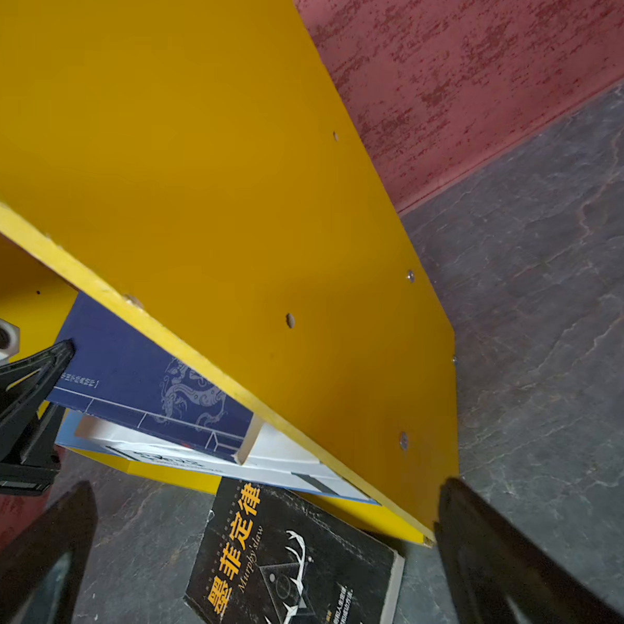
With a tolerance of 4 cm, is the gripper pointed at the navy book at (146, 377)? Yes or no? no
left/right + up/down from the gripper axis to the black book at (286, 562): right: 2.6 cm, down: 27.5 cm
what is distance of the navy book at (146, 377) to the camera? around 21.4 cm
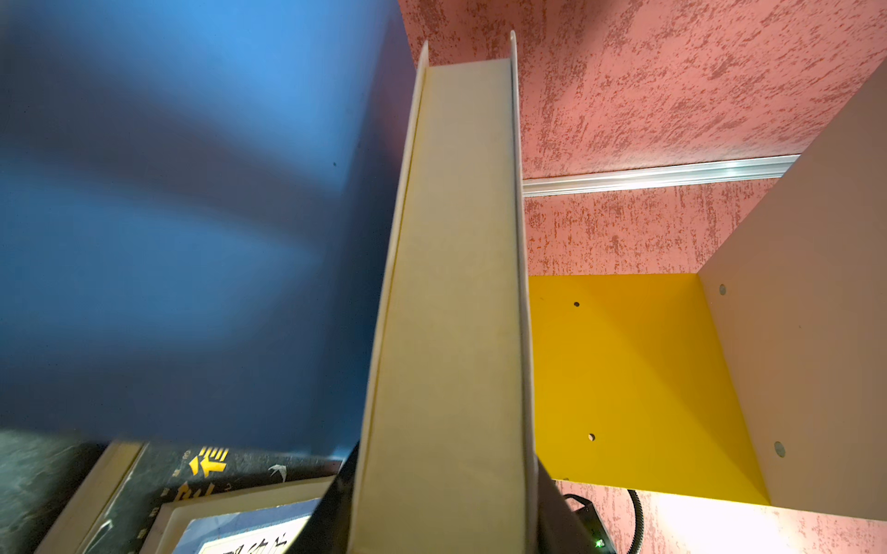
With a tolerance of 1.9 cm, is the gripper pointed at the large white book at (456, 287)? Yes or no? no
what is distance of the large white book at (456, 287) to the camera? around 9.0 cm
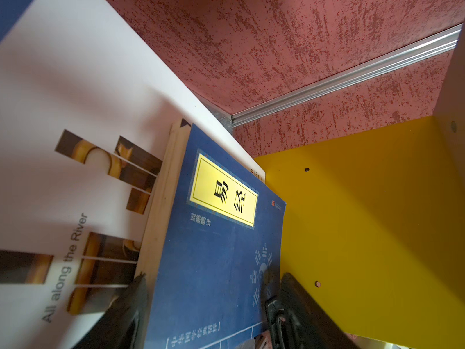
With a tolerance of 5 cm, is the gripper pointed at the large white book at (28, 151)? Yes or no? no
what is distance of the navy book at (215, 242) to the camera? around 13.5 cm
